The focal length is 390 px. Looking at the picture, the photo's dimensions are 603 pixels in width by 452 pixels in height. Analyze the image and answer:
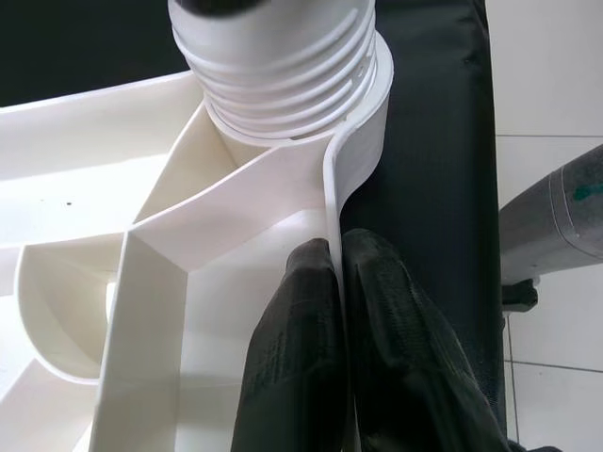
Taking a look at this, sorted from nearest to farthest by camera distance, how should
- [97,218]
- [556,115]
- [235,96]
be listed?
[235,96]
[97,218]
[556,115]

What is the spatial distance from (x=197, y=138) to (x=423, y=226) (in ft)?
0.268

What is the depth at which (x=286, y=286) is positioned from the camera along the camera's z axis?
7.1 centimetres

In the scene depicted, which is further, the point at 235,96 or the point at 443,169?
the point at 443,169

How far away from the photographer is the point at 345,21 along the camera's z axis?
7.3cm

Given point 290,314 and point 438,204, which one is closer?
point 290,314

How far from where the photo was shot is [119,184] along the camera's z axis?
6.81 inches

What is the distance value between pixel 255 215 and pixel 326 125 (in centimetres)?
4.5

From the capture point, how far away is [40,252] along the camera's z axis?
0.450 ft

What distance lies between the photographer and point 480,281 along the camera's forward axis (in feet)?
0.390

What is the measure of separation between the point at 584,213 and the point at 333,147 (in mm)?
306

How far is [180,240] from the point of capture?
0.123 m

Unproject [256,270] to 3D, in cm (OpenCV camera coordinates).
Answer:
(-1.7, 1.6, 13.4)

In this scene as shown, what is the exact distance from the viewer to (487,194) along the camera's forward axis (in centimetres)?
13.0

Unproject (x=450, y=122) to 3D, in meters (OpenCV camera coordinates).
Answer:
(0.054, -0.038, 0.143)

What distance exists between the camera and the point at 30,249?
13.6 centimetres

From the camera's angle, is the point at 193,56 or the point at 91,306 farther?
the point at 91,306

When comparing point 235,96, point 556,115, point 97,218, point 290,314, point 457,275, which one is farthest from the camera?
point 556,115

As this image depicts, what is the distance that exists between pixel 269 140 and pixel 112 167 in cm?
10.9

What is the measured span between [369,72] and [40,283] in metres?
0.126

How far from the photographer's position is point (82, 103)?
0.480 ft

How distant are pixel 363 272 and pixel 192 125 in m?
0.084

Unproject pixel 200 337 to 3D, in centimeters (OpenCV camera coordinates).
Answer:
(-3.5, 3.8, 12.7)
